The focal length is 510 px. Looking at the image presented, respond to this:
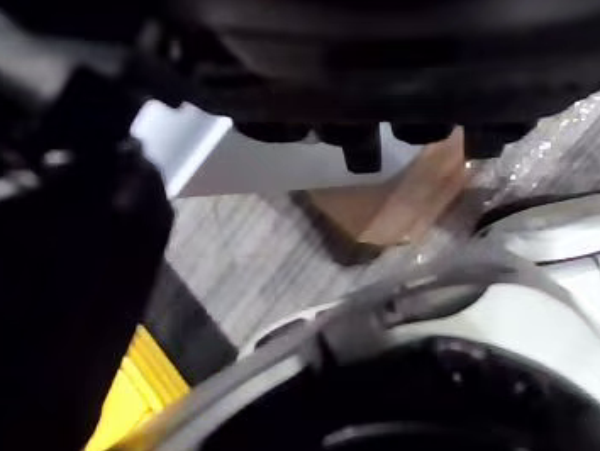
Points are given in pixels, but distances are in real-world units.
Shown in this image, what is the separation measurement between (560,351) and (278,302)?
22.80 inches

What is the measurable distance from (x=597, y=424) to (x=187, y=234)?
728mm

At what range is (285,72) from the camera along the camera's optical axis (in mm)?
61

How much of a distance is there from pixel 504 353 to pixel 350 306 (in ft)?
0.18

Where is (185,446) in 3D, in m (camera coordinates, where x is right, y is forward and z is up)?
(-0.022, 0.101, -0.044)

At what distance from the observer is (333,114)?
7.3 cm

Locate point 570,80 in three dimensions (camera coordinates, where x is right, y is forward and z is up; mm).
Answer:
(37, 68, 20)

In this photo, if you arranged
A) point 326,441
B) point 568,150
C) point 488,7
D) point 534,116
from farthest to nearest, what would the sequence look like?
1. point 568,150
2. point 326,441
3. point 534,116
4. point 488,7

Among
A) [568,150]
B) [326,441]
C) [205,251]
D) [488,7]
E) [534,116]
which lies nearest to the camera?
[488,7]

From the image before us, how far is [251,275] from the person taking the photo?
2.479 feet

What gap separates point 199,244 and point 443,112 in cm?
74.5

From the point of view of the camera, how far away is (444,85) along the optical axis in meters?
0.06

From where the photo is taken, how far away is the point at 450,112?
7.3 centimetres

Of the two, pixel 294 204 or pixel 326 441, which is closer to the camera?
pixel 326 441

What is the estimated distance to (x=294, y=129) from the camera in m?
0.09

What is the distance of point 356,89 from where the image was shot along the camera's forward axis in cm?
6.4

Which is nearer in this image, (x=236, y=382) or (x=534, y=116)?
(x=534, y=116)

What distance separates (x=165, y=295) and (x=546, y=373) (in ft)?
2.45

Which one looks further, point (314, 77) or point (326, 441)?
point (326, 441)

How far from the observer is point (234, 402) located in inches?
4.66

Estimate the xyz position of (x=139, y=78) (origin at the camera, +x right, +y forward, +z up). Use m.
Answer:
(-0.019, 0.064, 0.018)

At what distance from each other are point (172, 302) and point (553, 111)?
2.597 feet

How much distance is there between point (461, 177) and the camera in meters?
0.61
